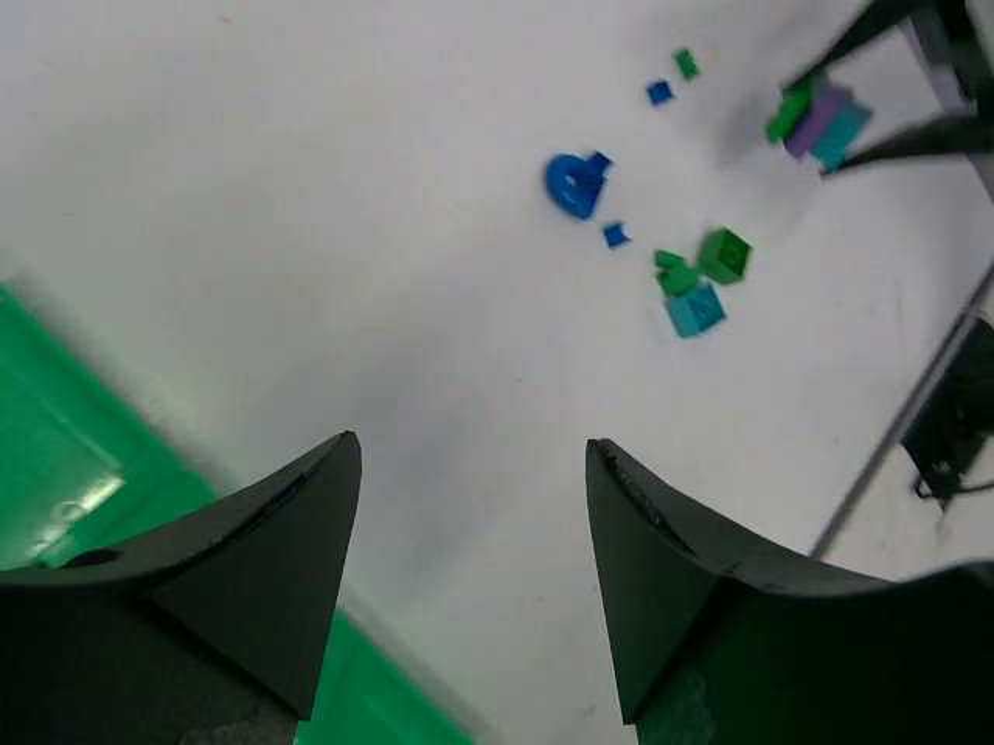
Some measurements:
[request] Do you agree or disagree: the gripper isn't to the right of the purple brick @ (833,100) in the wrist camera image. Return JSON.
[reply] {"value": "agree"}
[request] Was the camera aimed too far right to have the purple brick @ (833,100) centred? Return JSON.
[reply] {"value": "no"}
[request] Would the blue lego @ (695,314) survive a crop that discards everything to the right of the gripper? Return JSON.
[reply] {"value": "no"}
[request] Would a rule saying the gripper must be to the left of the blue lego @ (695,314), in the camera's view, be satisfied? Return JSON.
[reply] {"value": "yes"}
